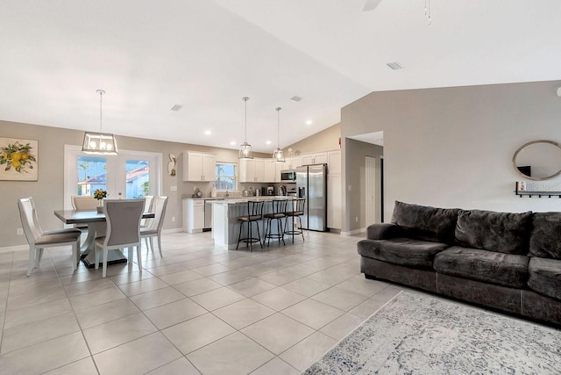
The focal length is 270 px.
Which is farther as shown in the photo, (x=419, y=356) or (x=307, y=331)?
(x=307, y=331)

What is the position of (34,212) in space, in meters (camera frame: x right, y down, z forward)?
(-3.55, 0.37, 3.88)

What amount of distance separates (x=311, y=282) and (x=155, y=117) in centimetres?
455

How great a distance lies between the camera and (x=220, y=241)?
5.34 metres

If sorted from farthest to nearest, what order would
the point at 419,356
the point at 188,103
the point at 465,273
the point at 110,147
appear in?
the point at 188,103 → the point at 110,147 → the point at 465,273 → the point at 419,356

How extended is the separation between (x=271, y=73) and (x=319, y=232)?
414cm

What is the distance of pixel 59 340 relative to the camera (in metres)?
2.07

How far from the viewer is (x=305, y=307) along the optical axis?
8.57ft

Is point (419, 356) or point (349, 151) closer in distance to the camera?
point (419, 356)

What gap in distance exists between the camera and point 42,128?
5.25m

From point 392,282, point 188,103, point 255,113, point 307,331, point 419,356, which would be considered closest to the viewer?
point 419,356

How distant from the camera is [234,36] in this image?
352 cm

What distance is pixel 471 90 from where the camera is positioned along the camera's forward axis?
15.5 ft

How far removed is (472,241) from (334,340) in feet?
7.21

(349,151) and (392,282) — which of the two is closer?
(392,282)

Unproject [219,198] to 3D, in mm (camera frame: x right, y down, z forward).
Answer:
(-1648, 308, 7262)

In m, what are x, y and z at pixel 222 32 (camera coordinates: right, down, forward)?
(-0.74, -1.97, 3.41)

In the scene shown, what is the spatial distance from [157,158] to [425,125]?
6243 millimetres

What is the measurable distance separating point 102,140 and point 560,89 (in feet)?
22.6

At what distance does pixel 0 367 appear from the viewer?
69.1 inches

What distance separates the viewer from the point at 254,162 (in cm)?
839

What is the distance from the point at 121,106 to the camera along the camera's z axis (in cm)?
492

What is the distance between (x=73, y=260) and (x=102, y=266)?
0.38 m
